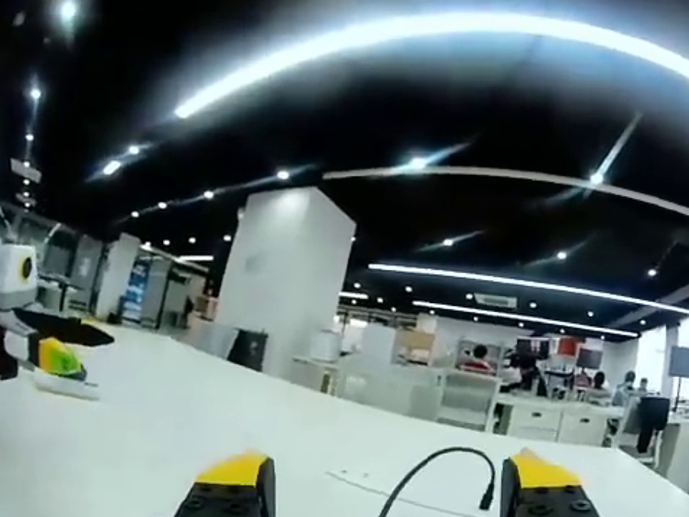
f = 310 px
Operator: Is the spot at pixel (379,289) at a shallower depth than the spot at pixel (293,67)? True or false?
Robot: False.
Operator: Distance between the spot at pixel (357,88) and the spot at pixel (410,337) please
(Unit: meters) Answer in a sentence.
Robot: I'd say 2.59 meters.
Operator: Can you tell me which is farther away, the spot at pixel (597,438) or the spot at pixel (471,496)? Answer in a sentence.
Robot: The spot at pixel (597,438) lies farther out.
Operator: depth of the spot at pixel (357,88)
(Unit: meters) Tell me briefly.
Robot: 2.38 meters, roughly.
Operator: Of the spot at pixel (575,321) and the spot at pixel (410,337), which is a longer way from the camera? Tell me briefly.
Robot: The spot at pixel (575,321), I'd say.
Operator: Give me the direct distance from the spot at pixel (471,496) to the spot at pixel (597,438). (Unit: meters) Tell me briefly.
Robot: Estimated: 2.13 meters.
